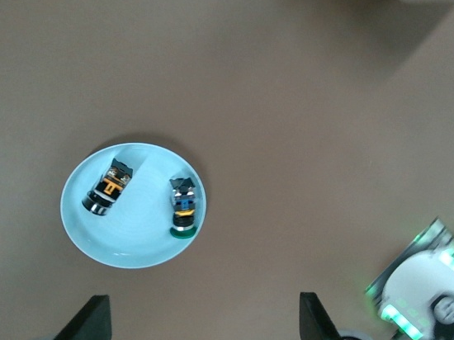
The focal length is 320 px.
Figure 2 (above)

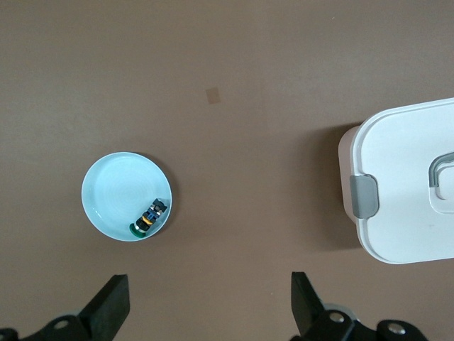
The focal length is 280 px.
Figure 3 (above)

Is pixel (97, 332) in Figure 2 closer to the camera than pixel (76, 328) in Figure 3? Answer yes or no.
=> No.
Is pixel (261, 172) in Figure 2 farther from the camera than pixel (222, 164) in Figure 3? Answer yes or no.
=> No.
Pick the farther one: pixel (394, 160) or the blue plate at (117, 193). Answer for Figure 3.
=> The blue plate at (117, 193).
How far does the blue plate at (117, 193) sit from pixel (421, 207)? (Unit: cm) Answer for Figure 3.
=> 54.1 cm.
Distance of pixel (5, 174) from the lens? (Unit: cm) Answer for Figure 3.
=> 57.5 cm.
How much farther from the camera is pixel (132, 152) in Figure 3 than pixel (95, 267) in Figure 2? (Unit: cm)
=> 10.0 cm.
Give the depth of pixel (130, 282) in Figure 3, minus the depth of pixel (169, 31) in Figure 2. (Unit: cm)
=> 22.5 cm.
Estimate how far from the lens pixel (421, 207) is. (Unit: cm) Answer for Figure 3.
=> 39.8 cm.
